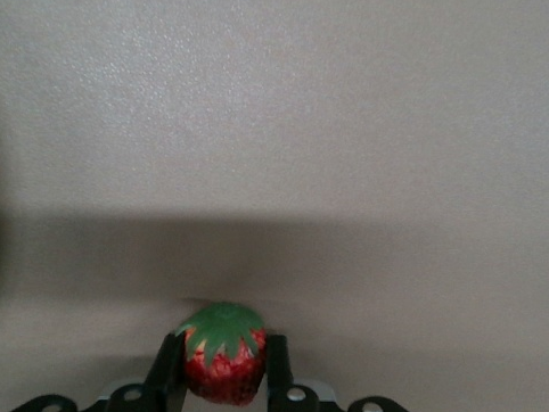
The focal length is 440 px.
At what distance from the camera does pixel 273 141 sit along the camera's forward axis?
0.521ft

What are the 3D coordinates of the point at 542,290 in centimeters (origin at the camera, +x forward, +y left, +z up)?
(18.3, -10.8, -3.4)

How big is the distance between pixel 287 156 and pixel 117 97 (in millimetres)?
63

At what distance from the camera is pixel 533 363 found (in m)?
0.19

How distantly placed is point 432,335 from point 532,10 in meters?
0.13

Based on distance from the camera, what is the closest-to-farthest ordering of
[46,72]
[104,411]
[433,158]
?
[104,411] < [46,72] < [433,158]

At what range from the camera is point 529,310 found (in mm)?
183

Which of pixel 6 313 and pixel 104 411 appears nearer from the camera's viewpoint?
pixel 104 411

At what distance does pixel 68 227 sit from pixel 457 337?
0.15 m

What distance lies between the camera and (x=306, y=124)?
6.31 inches

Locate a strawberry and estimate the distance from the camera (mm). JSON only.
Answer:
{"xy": [223, 359], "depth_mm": 142}

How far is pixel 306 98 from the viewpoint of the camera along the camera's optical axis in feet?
0.52

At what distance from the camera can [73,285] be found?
0.497 feet

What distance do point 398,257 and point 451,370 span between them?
0.171ft

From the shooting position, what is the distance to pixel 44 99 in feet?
0.47

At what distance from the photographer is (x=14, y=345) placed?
149 millimetres

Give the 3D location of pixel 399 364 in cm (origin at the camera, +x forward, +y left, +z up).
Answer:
(17.6, -4.9, -6.2)

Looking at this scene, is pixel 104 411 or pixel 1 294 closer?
pixel 104 411
